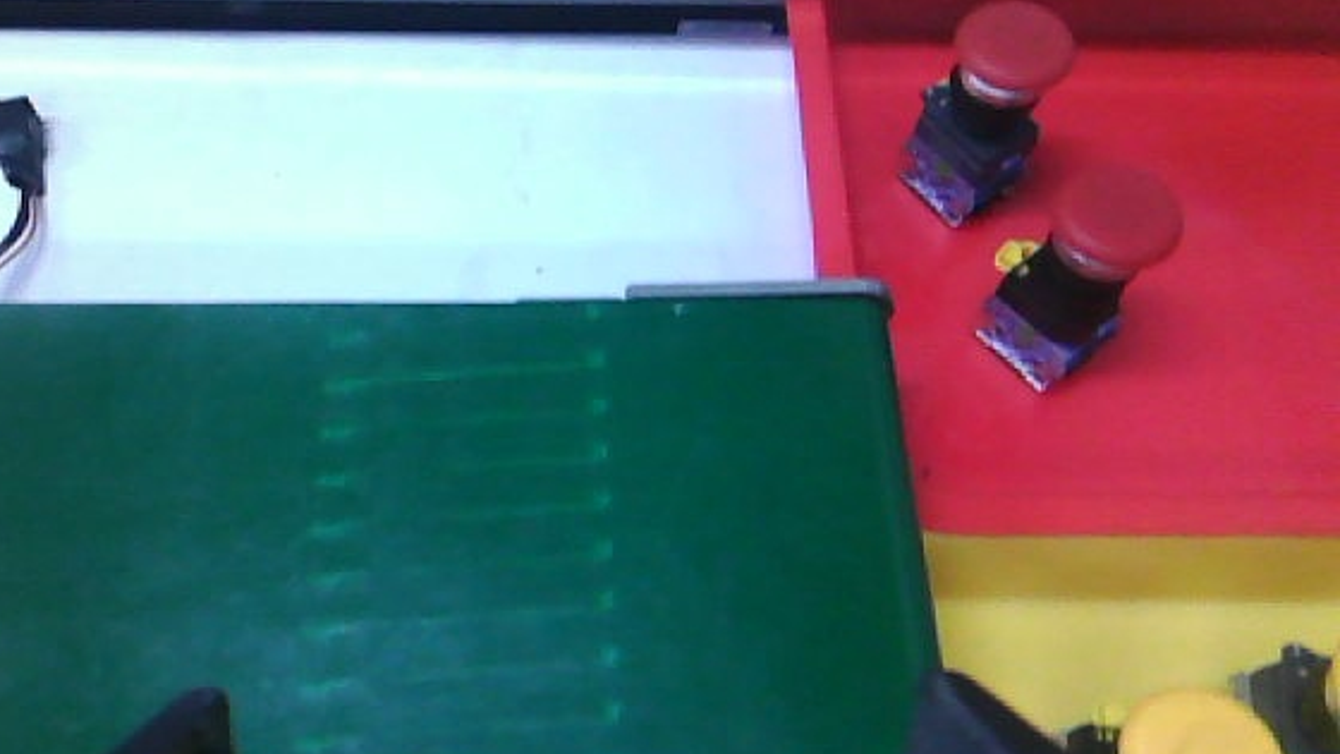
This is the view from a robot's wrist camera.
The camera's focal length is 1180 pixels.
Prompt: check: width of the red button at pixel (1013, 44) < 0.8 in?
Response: no

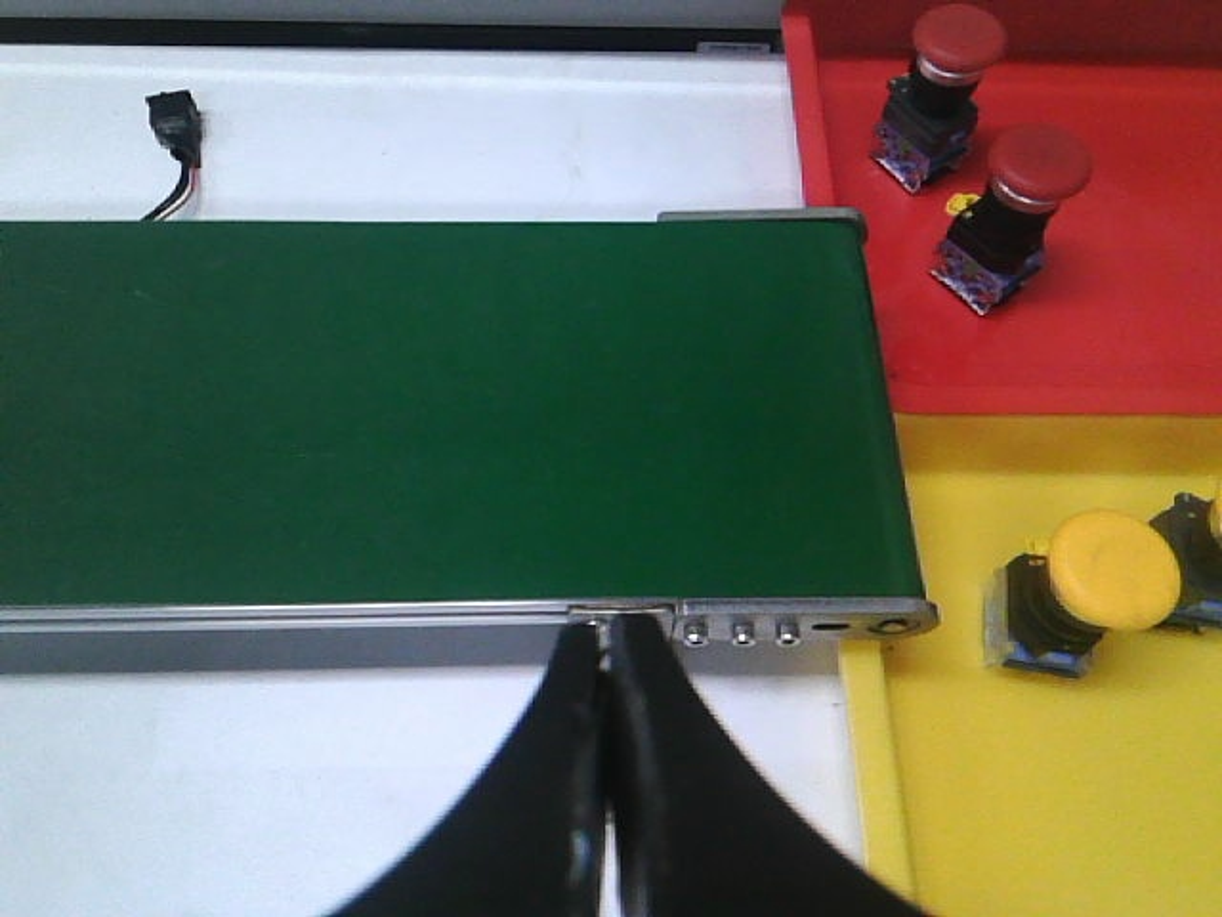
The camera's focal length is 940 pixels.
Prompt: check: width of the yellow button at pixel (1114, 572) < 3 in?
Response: yes

